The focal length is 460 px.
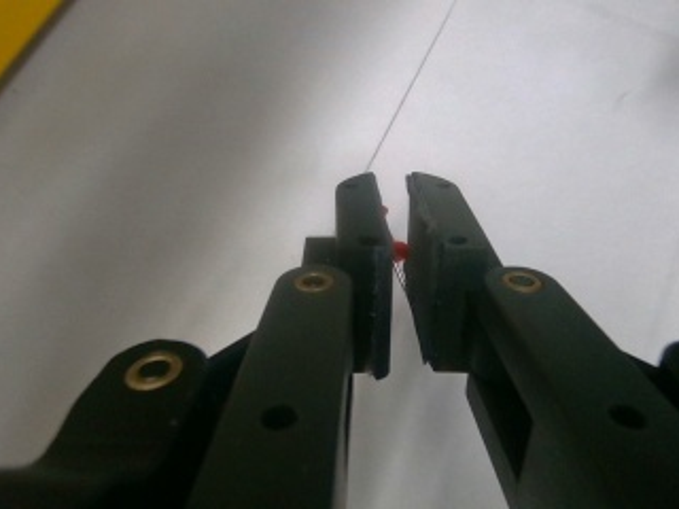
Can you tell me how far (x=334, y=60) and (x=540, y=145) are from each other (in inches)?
2.73

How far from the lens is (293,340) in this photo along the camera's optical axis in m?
0.07

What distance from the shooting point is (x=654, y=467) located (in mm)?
46

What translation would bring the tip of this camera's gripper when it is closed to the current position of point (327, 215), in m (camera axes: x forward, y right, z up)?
(0.027, -0.013, 0.007)

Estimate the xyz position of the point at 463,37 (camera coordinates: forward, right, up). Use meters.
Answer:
(0.147, 0.040, 0.071)

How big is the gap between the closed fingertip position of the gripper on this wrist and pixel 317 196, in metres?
0.04

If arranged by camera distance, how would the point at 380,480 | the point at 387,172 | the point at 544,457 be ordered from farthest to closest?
the point at 387,172
the point at 380,480
the point at 544,457

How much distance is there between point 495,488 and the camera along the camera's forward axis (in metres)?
0.12

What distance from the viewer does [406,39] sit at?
148 millimetres

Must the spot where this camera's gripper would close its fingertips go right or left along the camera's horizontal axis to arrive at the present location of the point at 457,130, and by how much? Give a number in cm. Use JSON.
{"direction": "right", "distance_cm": 2.6}

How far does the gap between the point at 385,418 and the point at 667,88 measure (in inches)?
5.34

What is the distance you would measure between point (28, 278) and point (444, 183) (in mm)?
117

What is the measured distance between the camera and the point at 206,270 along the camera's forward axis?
131 mm

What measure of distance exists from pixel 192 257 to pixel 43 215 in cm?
4.6

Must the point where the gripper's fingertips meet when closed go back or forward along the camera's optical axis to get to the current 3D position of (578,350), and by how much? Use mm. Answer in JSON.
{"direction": "back", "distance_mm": 44}

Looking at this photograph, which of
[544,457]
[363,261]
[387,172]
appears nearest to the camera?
[544,457]

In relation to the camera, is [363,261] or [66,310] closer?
[363,261]

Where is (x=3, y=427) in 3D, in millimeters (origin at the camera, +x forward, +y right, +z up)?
(123, -87, -45)

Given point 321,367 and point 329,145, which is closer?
point 321,367

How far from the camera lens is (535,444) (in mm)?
62

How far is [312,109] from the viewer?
0.14 meters

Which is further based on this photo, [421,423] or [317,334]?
[421,423]

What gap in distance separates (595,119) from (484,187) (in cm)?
4.3

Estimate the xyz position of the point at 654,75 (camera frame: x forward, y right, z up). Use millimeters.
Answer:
(143, 102, 58)

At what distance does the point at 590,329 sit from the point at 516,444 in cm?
2.2

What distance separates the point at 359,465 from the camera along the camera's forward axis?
0.12m

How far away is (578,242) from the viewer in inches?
5.13
